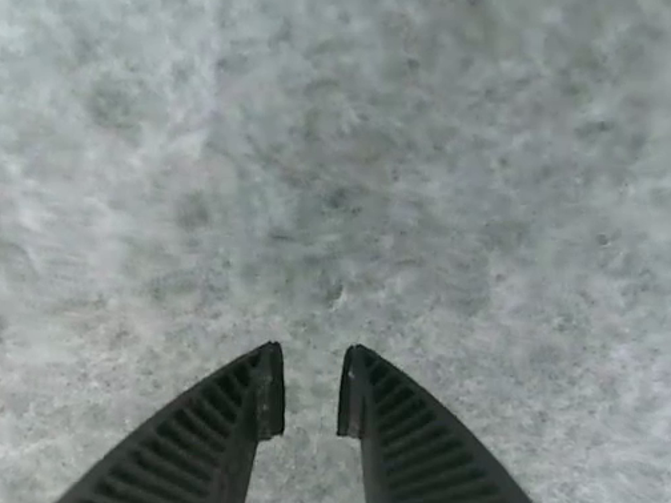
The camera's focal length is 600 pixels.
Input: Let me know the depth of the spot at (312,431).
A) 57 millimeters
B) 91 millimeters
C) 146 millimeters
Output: C)
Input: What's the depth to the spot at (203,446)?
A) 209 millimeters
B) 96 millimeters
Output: B)
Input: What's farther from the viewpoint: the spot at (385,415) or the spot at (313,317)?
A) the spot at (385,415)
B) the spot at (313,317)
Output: B)
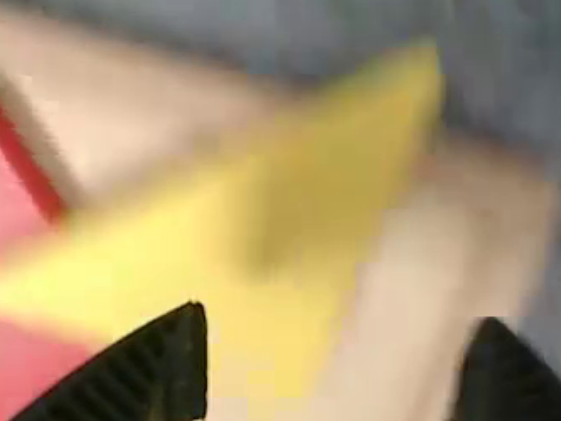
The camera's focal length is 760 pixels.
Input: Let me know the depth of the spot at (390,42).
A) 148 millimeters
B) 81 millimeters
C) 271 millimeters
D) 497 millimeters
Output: A)
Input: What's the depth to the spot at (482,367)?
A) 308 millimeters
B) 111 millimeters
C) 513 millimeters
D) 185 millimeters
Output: B)
